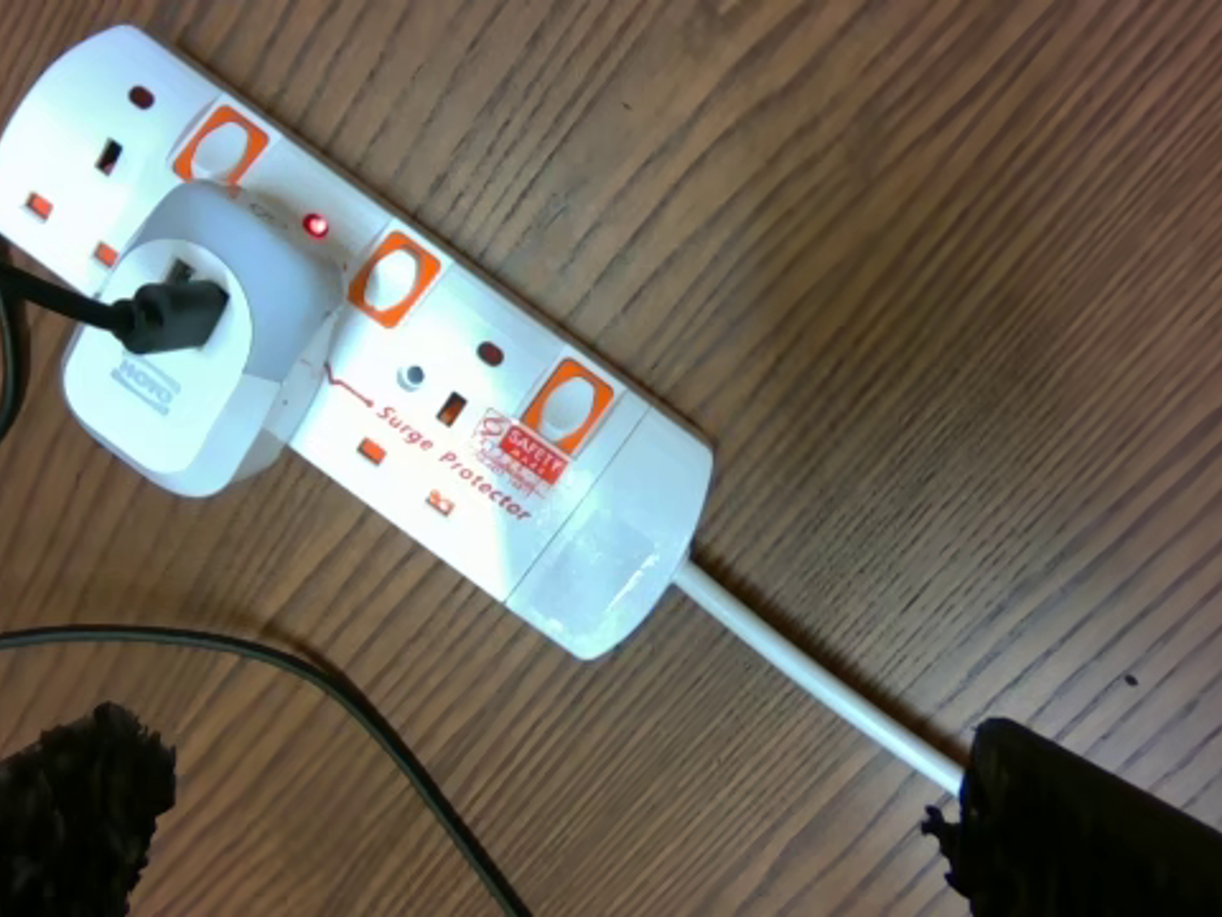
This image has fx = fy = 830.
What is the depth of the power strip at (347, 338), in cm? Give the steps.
True size ~ 6.4 cm
Edge pixels: (275, 440), (424, 233)
Size in the image = sqrt((424 - 275)**2 + (440 - 233)**2) = 255 px
Depth = focal length * true size / size in the image = 830 * 6.4 / 255 = 20.8 cm
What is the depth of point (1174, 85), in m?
0.20
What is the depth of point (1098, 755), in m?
0.23
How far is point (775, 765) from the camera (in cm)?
24.5
